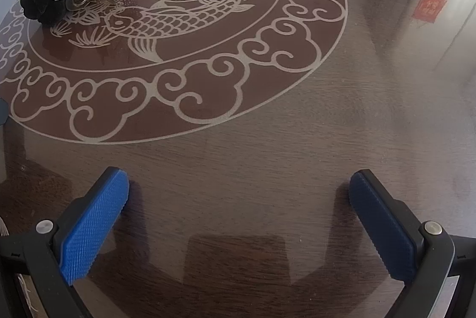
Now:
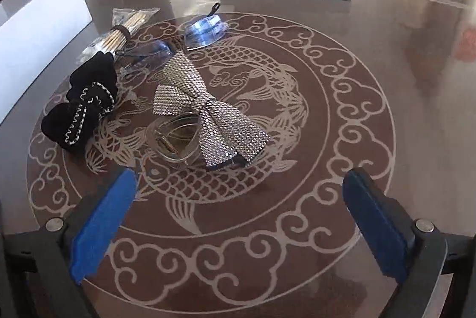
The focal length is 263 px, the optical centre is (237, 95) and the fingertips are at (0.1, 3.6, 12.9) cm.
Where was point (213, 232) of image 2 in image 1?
[175, 58]
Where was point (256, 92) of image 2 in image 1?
out of view
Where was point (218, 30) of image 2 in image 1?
out of view
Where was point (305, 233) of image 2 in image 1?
[267, 55]
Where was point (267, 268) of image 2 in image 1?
[232, 85]
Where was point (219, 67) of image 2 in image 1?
out of view
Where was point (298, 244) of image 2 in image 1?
[261, 64]
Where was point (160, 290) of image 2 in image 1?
[118, 121]
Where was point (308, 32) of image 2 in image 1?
out of view
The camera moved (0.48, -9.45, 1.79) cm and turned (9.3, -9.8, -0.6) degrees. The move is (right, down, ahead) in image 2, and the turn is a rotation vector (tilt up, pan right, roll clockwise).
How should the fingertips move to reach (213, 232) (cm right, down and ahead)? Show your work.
Same point in image 1: (175, 58)
Lens distortion: too large to triangulate
Depth ≈ 17.0 cm
Right of the camera ≈ -1.7 cm
Down from the camera ≈ 9.8 cm
Offset = (right, down, depth) − fingertips = (-1.7, 9.8, 17.0) − (0.1, 3.6, 12.9) = (-1.8, 6.2, 4.1) cm
Between the fingers? no
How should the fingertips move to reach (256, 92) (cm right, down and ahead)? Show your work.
Same point in image 1: out of view, so can't triangulate
Depth ≈ 26.4 cm
Right of the camera = (x − centre x) × depth ÷ focal length = (256 − 237) × 26.4 ÷ 263 = 1.9 cm
Down from the camera = (y − centre y) × depth ÷ focal length = (92 − 95) × 26.4 ÷ 263 = -0.3 cm
Offset = (right, down, depth) − fingertips = (1.9, -0.3, 26.4) − (0.1, 3.6, 12.9) = (1.8, -3.9, 13.5) cm
Between the fingers? no
